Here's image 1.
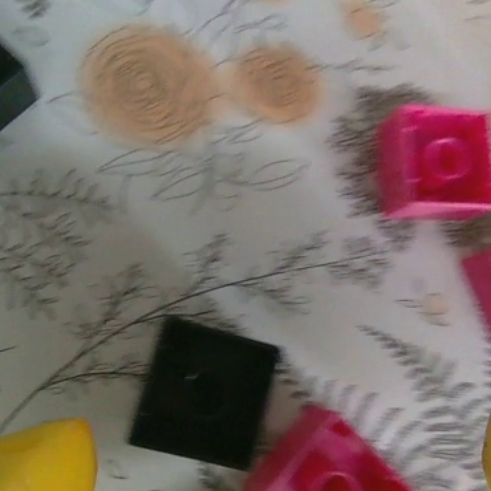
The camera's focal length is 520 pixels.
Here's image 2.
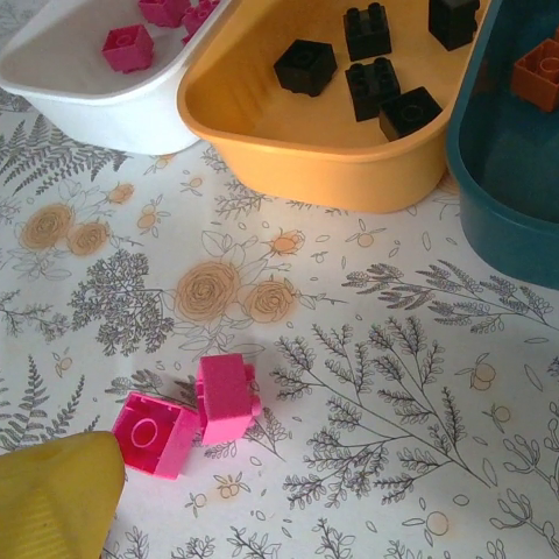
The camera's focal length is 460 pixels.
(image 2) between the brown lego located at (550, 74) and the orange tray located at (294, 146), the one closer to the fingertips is the orange tray.
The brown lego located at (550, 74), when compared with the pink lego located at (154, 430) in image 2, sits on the right.
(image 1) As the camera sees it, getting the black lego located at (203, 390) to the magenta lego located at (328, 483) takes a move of 3 cm to the right, 3 cm down and 1 cm forward.
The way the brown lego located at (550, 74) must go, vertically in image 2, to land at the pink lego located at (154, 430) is down.
